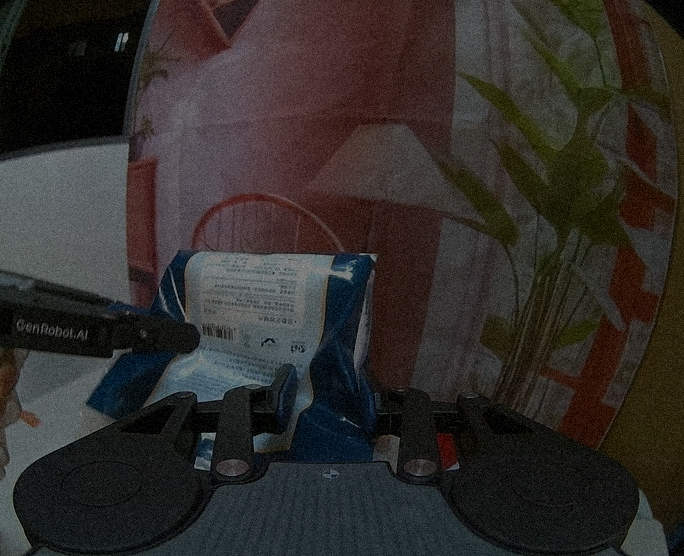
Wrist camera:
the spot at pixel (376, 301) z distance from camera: 52.5 centimeters
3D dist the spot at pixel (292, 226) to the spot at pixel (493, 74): 43.1 centimeters
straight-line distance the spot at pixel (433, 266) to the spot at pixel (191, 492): 47.0 centimeters
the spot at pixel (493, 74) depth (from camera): 33.9 centimeters
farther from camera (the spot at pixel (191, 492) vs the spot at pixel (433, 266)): the spot at pixel (433, 266)
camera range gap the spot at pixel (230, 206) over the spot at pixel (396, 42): 22.7 centimeters
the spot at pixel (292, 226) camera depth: 55.8 centimeters
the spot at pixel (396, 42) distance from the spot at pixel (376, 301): 44.1 centimeters
